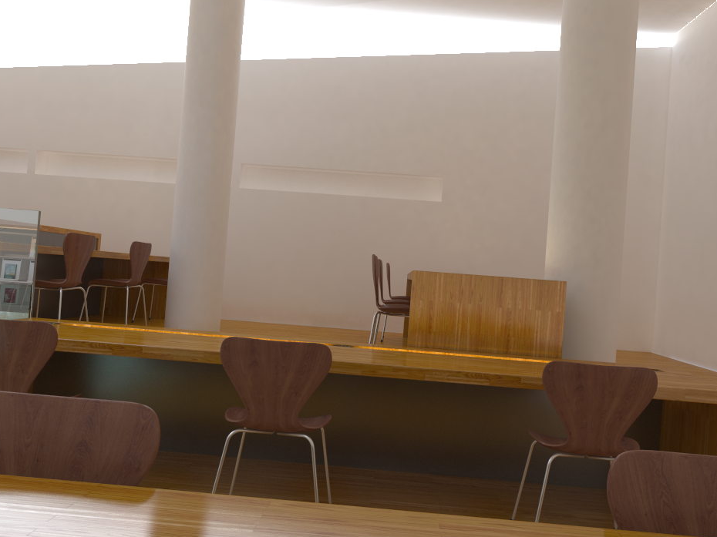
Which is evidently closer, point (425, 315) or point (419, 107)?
point (425, 315)

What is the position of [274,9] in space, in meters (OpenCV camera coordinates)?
(-0.87, -2.68, 7.05)

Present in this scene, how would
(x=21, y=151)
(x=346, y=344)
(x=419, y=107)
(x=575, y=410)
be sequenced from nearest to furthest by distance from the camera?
1. (x=575, y=410)
2. (x=346, y=344)
3. (x=419, y=107)
4. (x=21, y=151)

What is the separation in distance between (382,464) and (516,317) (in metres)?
0.98

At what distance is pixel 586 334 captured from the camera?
3757 mm

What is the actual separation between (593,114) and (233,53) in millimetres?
2907

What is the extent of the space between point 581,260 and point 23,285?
2.92 m

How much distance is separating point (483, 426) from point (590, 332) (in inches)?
35.7

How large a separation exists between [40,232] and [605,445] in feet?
15.8

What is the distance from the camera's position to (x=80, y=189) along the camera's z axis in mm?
7273

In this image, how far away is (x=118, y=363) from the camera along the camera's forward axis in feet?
11.3

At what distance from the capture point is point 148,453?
1.15 meters

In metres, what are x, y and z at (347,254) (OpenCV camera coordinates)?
(-0.11, -0.14, 7.09)

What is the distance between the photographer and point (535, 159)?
698 centimetres

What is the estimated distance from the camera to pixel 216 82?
17.3ft

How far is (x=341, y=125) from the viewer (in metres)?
7.11

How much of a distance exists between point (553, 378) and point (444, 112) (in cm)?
511

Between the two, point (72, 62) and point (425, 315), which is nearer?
point (425, 315)

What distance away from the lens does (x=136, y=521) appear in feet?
2.90

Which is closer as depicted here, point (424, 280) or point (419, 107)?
point (424, 280)

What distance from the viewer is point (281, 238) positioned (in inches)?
281

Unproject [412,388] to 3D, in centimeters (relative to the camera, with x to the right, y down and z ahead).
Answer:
(27, 59, 333)

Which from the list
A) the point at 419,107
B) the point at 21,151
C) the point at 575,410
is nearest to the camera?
the point at 575,410
